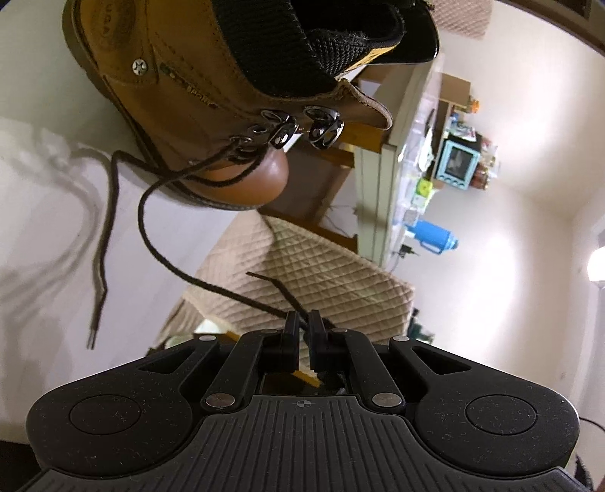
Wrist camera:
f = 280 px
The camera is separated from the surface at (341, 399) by 6.1 cm.
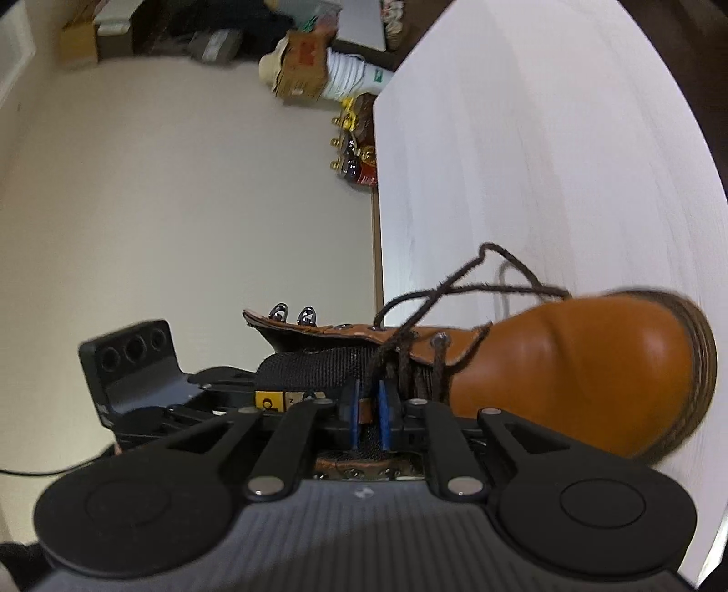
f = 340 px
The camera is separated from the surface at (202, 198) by 152.1 cm.
